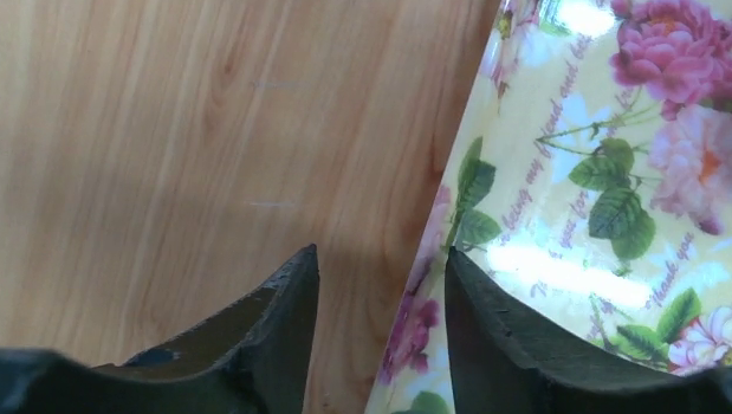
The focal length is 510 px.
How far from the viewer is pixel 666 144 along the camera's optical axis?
144 millimetres

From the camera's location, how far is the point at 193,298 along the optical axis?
0.536 feet

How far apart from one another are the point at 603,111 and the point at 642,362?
0.081 m

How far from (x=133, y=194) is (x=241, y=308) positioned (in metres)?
0.078

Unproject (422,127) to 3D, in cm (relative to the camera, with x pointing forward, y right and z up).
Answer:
(15.0, 1.7, 2.4)

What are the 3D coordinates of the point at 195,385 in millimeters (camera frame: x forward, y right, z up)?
(56, -18, -19)

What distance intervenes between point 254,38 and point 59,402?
0.413ft

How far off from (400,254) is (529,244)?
39 mm

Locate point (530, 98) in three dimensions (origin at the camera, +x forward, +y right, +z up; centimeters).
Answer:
(14.4, 4.7, 3.1)

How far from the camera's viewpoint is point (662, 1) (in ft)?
0.449

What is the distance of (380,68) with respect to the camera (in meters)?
0.147

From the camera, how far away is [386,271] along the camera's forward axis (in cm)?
15.9

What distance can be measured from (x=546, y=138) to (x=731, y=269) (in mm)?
71

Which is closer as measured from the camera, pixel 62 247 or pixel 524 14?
pixel 524 14

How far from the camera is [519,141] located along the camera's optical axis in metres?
0.147

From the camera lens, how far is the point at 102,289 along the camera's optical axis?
0.537 ft

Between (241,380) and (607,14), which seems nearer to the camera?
(241,380)

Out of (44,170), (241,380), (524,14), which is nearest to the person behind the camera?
(241,380)

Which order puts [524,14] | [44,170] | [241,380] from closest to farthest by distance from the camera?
[241,380], [524,14], [44,170]

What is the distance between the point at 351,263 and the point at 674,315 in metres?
0.102

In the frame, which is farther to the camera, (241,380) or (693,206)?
(693,206)

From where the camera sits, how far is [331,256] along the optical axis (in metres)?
0.159

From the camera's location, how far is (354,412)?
16.9 centimetres
